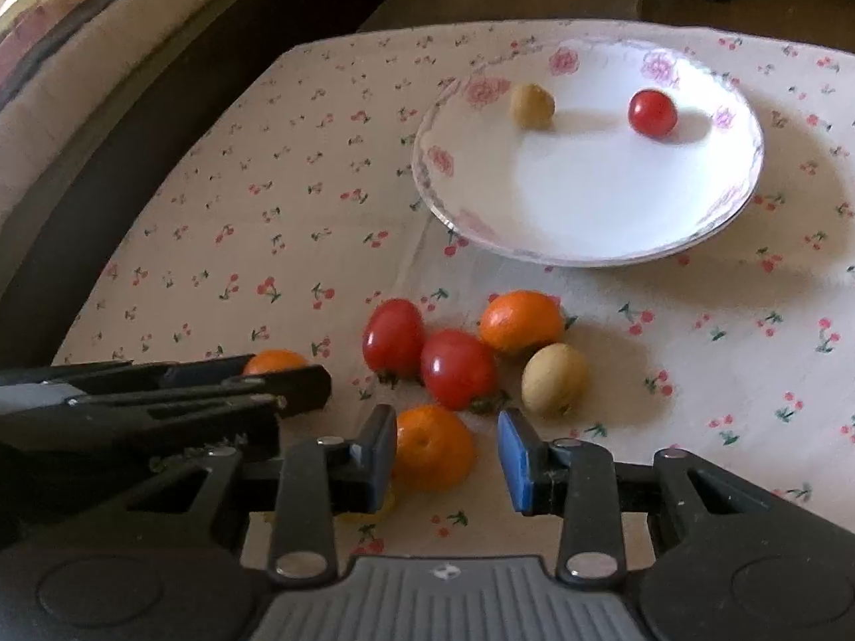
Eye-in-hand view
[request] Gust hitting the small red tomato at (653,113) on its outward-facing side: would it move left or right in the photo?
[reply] left
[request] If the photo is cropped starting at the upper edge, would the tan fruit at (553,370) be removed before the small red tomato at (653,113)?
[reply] no
